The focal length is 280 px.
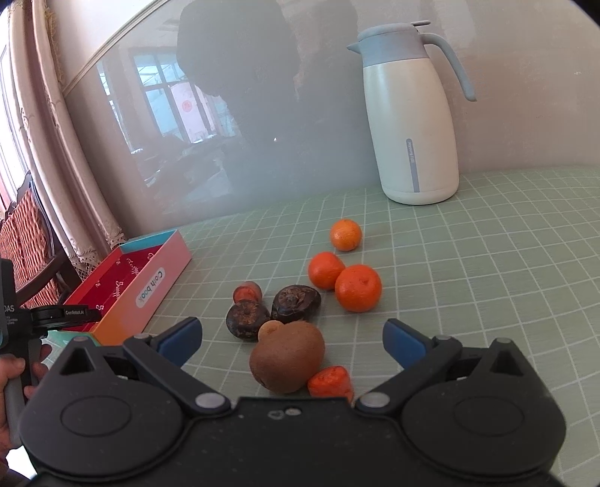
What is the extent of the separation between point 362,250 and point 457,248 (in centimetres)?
11.6

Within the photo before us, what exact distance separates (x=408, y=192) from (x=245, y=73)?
37.1 centimetres

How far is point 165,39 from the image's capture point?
426 millimetres

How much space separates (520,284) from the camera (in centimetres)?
20.1

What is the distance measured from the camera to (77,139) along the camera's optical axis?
0.574 metres

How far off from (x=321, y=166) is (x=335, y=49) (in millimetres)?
230

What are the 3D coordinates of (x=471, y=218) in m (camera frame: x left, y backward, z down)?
(-0.233, -0.312, -0.047)

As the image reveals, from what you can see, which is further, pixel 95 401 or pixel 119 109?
pixel 119 109

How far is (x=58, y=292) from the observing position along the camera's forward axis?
2.399 feet

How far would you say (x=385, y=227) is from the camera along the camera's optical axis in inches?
14.29

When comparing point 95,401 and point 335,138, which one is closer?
point 95,401

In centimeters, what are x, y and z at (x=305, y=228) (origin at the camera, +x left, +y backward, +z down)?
(-1.8, -42.9, -3.9)

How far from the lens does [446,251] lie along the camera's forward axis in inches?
11.04

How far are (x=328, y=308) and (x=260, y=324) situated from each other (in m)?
0.069

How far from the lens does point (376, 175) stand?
496mm

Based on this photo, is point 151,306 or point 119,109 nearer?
point 151,306

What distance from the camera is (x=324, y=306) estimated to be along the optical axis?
0.275m
